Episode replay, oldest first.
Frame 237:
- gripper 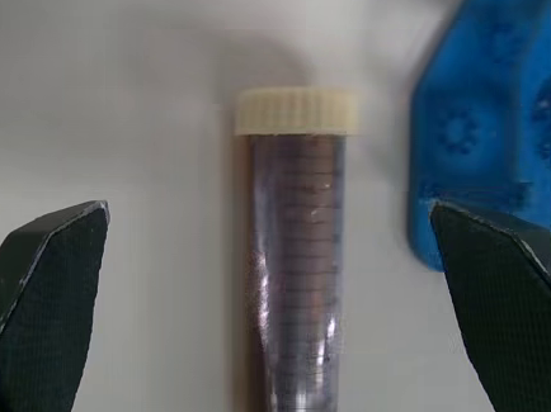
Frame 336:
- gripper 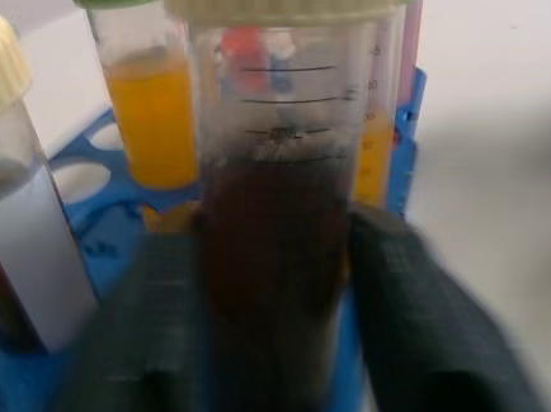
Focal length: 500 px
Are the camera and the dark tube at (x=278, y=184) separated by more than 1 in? Yep
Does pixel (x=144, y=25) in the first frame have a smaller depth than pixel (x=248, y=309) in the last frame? Nope
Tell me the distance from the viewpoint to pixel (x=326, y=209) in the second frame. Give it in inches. ~3.2 in
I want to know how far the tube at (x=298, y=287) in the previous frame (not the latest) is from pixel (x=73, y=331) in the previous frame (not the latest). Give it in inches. ~3.2 in
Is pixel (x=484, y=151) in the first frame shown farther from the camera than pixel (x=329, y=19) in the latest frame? Yep
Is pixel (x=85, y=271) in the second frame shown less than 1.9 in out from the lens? Nope
